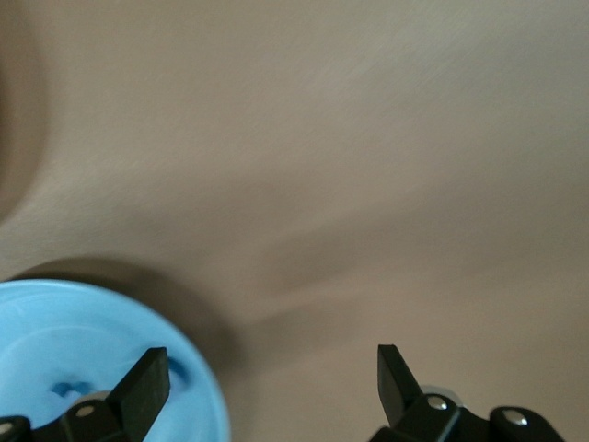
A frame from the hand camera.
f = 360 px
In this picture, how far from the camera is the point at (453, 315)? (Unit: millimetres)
About 234 millimetres.
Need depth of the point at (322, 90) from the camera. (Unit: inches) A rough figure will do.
Roughly 8 inches.
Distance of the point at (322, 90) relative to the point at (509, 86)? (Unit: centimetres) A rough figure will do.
Just about 11 centimetres.
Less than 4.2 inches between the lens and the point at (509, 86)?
No
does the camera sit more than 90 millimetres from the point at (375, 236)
Yes
